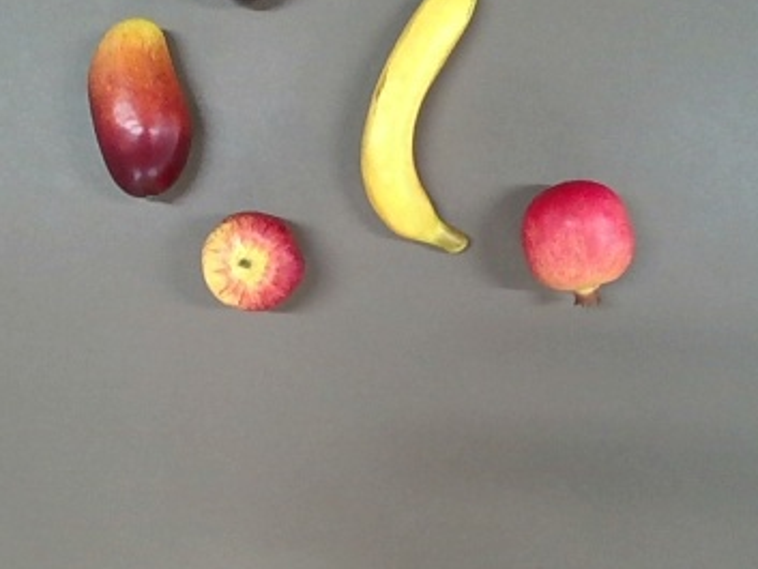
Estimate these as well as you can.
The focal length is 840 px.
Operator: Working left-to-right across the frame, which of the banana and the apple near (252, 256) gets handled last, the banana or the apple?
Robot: the banana
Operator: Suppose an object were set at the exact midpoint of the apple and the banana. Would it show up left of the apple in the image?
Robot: no
